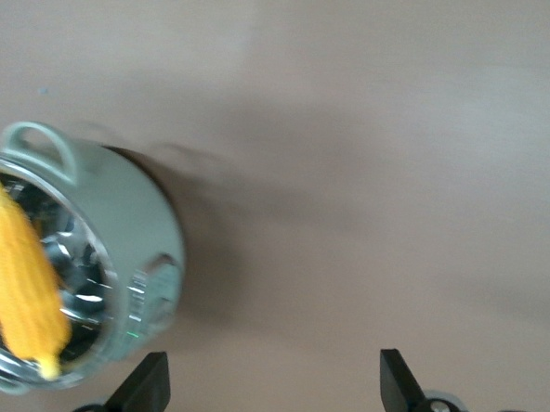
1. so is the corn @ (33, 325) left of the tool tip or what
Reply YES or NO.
YES
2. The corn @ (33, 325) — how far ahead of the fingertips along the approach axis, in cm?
17.0
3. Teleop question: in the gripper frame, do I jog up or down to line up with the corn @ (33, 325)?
down
